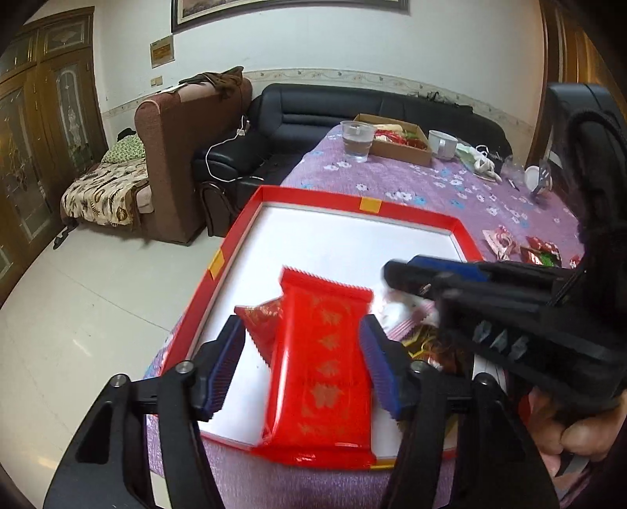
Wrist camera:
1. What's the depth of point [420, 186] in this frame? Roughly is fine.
Roughly 0.38 metres from the viewpoint.
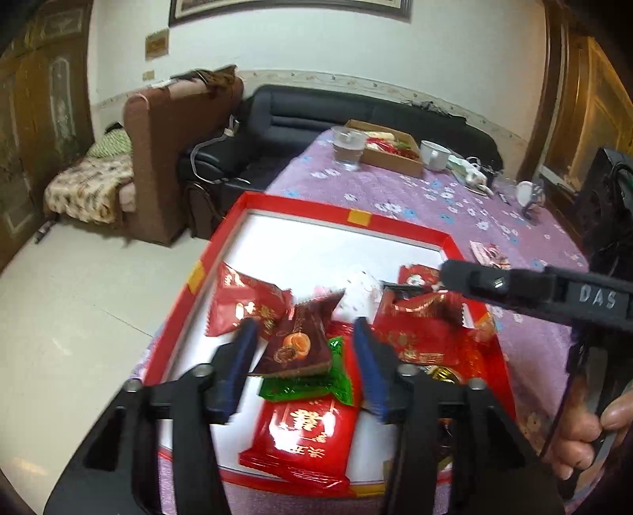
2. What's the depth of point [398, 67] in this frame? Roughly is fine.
Roughly 1.21 metres from the viewpoint.
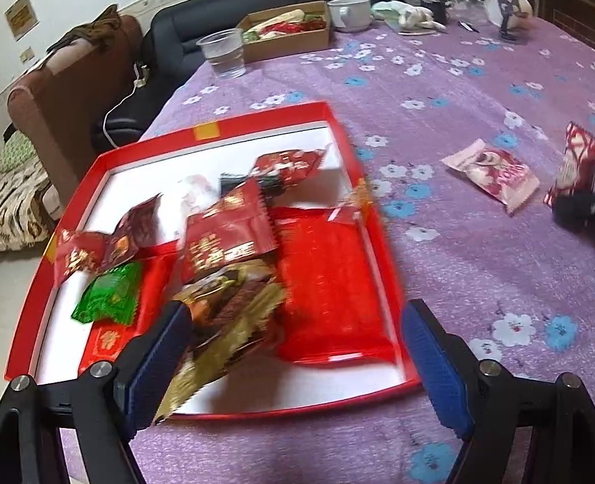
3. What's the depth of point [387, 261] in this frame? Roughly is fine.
Roughly 0.16 metres from the viewpoint.
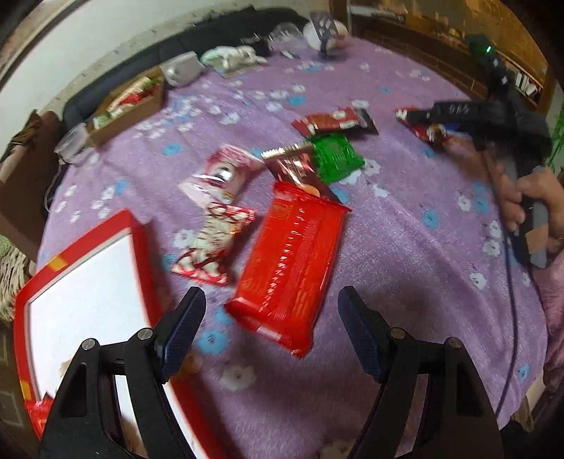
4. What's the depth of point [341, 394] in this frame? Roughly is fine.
Roughly 0.10 metres from the viewpoint.
